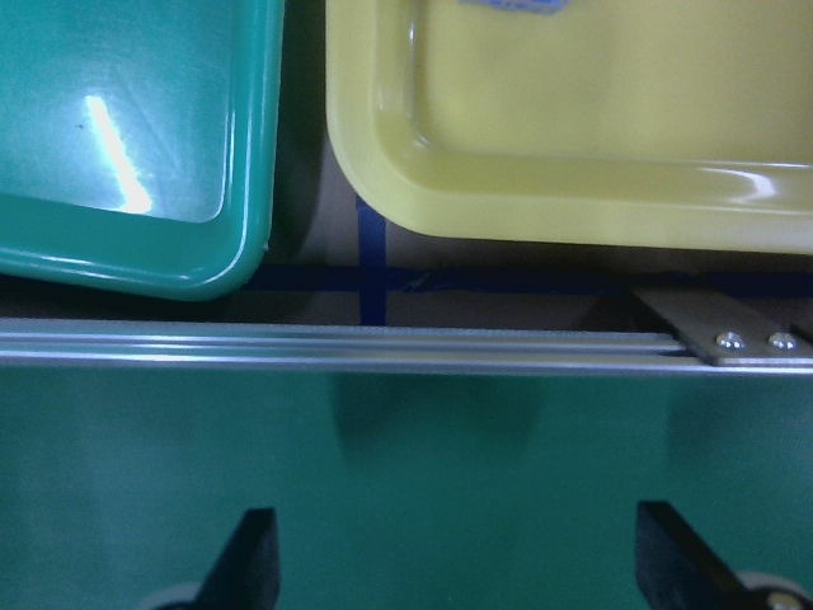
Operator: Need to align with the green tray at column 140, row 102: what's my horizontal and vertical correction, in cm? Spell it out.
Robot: ten centimetres left; twelve centimetres up
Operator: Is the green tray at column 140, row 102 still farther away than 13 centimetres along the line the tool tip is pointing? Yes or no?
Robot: no
